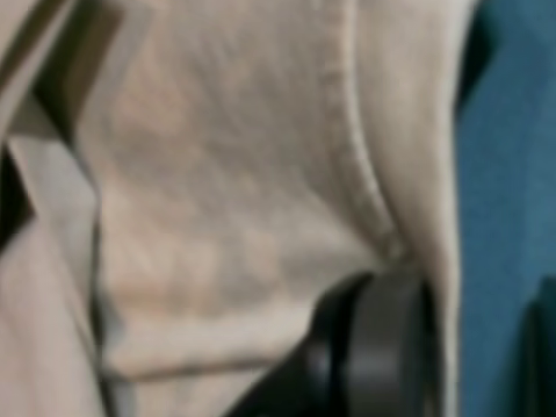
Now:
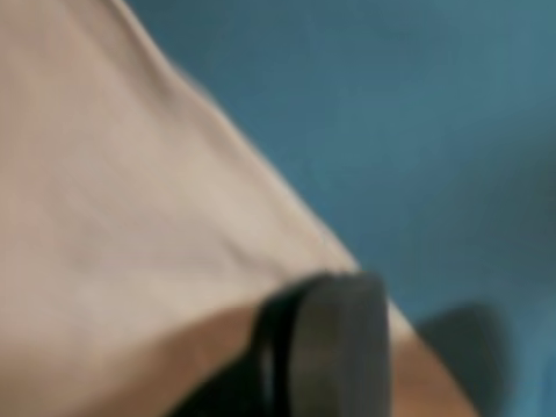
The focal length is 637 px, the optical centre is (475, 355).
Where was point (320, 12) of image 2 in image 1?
out of view
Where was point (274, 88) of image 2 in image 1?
out of view
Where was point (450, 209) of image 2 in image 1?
out of view
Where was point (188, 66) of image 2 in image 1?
out of view
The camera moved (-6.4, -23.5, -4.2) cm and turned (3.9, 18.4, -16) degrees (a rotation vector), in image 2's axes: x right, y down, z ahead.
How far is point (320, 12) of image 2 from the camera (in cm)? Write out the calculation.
In image 1: out of view, so can't triangulate
Depth ≈ 13.4 cm
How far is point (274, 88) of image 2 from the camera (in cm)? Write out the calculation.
In image 1: out of view, so can't triangulate
Depth ≈ 13.5 cm
